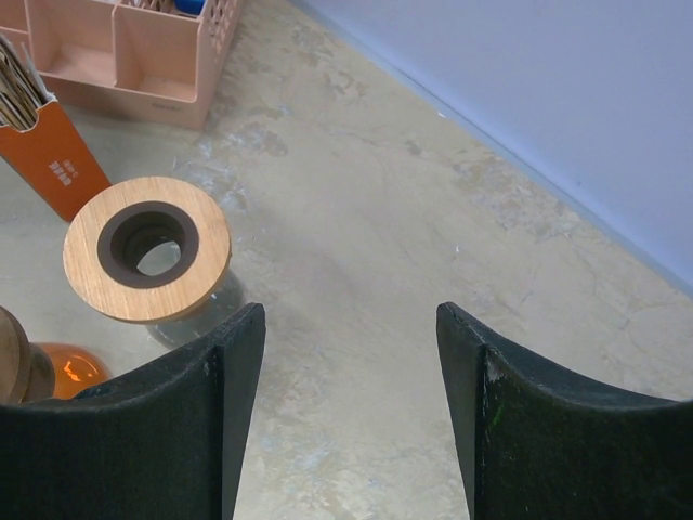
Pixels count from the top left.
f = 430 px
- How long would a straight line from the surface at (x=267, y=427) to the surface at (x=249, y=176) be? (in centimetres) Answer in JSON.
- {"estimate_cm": 25.9}
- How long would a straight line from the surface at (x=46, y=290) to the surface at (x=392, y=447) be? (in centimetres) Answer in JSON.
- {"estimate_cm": 34.8}
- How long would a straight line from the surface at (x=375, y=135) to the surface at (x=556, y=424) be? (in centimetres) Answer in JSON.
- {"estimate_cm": 47.9}
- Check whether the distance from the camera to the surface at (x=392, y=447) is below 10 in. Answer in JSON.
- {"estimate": false}
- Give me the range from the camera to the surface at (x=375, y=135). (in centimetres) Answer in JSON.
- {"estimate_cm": 50.7}
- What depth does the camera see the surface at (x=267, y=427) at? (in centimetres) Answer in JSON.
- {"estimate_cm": 37.1}
